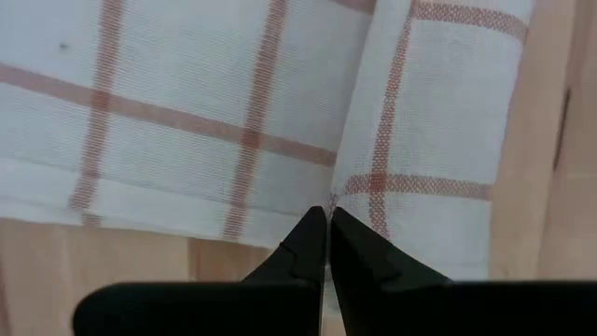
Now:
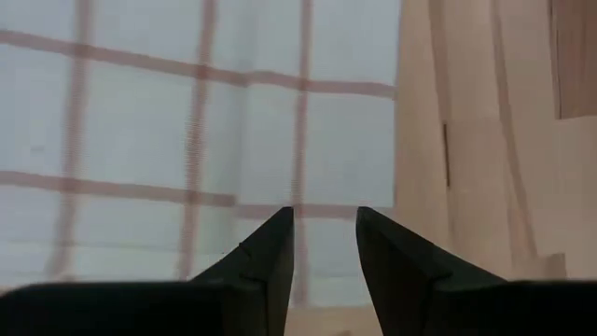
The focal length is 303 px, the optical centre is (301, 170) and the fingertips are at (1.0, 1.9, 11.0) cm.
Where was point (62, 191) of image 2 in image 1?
[92, 107]
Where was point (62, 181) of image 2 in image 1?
[91, 94]
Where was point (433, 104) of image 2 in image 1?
[565, 58]
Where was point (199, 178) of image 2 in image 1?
[264, 116]
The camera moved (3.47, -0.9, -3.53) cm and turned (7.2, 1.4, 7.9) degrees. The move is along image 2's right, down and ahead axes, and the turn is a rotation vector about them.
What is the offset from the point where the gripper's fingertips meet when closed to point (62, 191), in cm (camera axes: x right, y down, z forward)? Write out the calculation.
In image 1: (92, 107)
Lens distortion: small
Without the rotation = (92, 107) rotated by (-7.2, -1.4, -7.9) degrees = (79, 175)
Parallax in x = 79 - 62 = 17 px
Pixels from centre = 79 - 301 = -222 px
Depth = (focal length * move right - pixels from centre * move ahead) / parallax = (303 * 3.47 - (-222) * (-3.53)) / 17 = (1051.41 - 783.66) / 17 = 267.75 / 17 = 15.8 cm
Right of the camera = (x - centre x) * depth / focal length = (62 - 301) * 15.8 / 303 = -12.5 cm
Down from the camera = (y - centre y) * depth / focal length = (191 - 170) * 15.8 / 303 = 1.1 cm
Offset = (right, down, depth) - fingertips = (-12.5, 1.1, 15.8) - (1.0, 1.9, 11.0) = (-13.5, -0.8, 4.8) cm
Between the fingers? no
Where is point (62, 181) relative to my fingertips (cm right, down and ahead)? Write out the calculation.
In image 1: (91, 94)
Lens distortion: small
Without the rotation = (91, 94) rotated by (-7.2, -1.4, -7.9) degrees = (78, 162)
Parallax in y = 162 - 181 = -19 px
Pixels from centre = 162 - 170 = -8 px
Depth = (focal length * move down - pixels from centre * move ahead) / parallax = (303 * (-0.9) - (-8) * (-3.53)) / (-19) = (-272.7 - 28.24) / (-19) = -300.94 / (-19) = 15.8 cm
Right of the camera = (x - centre x) * depth / focal length = (62 - 301) * 15.8 / 303 = -12.5 cm
Down from the camera = (y - centre y) * depth / focal length = (181 - 170) * 15.8 / 303 = 0.6 cm
Offset = (right, down, depth) - fingertips = (-12.5, 0.6, 15.8) - (1.0, 1.9, 11.0) = (-13.5, -1.3, 4.8) cm
Between the fingers? no
